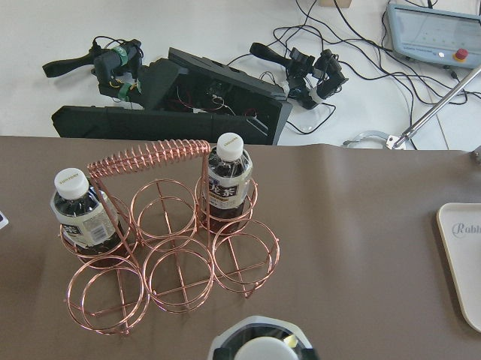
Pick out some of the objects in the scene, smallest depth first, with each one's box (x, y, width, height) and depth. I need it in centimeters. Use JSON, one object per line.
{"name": "bottle with white cap", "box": [50, 168, 71, 88], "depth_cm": 39.4}
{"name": "bottle with white cap", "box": [208, 133, 45, 99], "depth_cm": 41.6}
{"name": "copper wire bottle rack", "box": [60, 140, 220, 194], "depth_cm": 55.3}
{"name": "white rectangular tray", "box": [437, 203, 44, 129], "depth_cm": 62.9}

